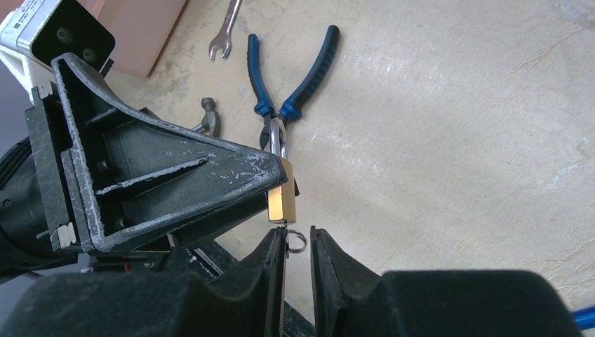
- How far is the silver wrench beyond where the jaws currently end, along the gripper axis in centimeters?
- 32.7 cm
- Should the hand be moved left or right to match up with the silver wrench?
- left
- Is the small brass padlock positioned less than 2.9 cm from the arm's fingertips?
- yep
